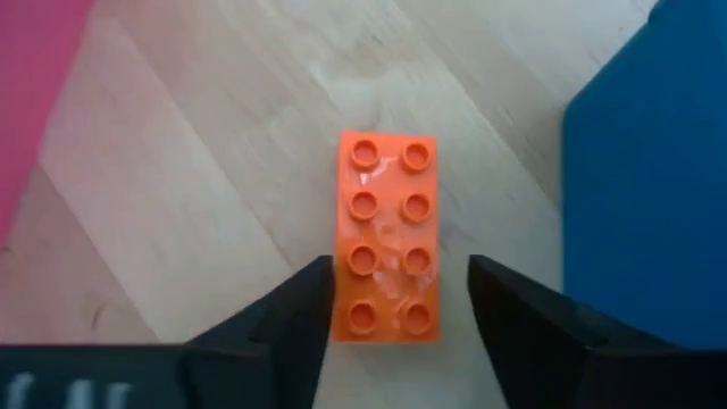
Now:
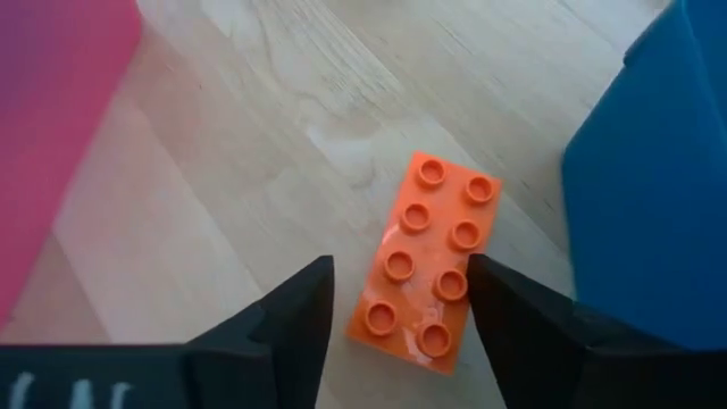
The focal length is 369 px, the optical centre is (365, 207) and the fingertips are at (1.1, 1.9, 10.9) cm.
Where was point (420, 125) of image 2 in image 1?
[429, 70]
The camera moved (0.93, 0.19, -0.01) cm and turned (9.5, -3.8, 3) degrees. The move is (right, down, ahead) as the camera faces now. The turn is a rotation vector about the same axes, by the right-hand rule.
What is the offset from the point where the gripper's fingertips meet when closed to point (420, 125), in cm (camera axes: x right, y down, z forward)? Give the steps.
Match in image 1: (429, 70)
Lens distortion: small
With the camera's turn undone = (429, 70) rotated by (-9.5, 3.8, -3) degrees = (445, 131)
Parallax in x = 445 - 420 = 25 px
Pixels from centre = 445 - 365 = 80 px
Depth = (focal length · move right - pixels from centre · move ahead) / parallax = (369 · 0.93 - 80 · (-0.01)) / 25 = (343.17 - (-0.8)) / 25 = 343.97 / 25 = 13.8 cm
Right of the camera = (x - centre x) · depth / focal length = (420 - 365) · 13.8 / 369 = 2.1 cm
Down from the camera = (y - centre y) · depth / focal length = (125 - 207) · 13.8 / 369 = -3.1 cm
Offset = (right, down, depth) - fingertips = (2.1, -3.1, 13.8) - (1.1, 1.9, 10.9) = (1.0, -5.0, 2.9) cm
If I closed now, would that point be between the fingertips? no
